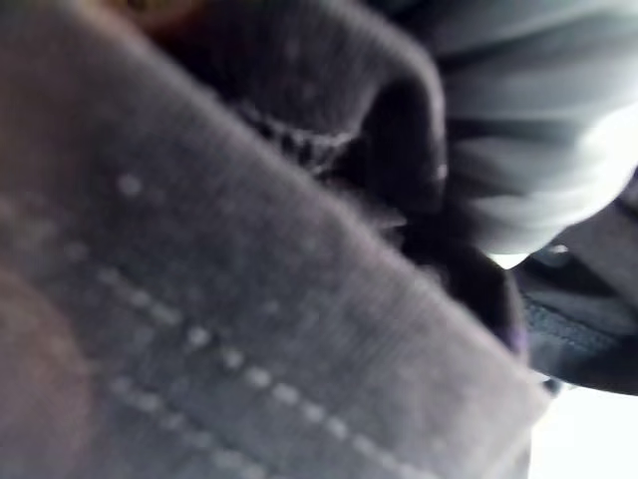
Q1. Tell me: the point at 597,138 or the point at 395,295, which is nearer the camera?
A1. Measured from the camera, the closer of the point at 597,138 and the point at 395,295 is the point at 395,295.

Q2. how far away is the point at 384,446 from the point at 493,383
A2. Straight-line distance, the point at 493,383 to the point at 384,446: 0.026 meters.

Q3. How far off is the point at 534,393 from whoever took this picture?
A3. The depth of the point at 534,393 is 0.071 meters.

Q4. How far back from the lens is the point at 384,446?
A4. The distance from the camera to the point at 384,446 comes out to 0.064 meters.

Q5. What's the 3D distance the point at 597,138 to the point at 395,295?
A5. Between the point at 597,138 and the point at 395,295, the distance is 0.074 meters.

Q6. how far is it the point at 534,393 to the point at 323,431
A6. In the real scene, the point at 534,393 and the point at 323,431 are separated by 0.049 meters, point to point.

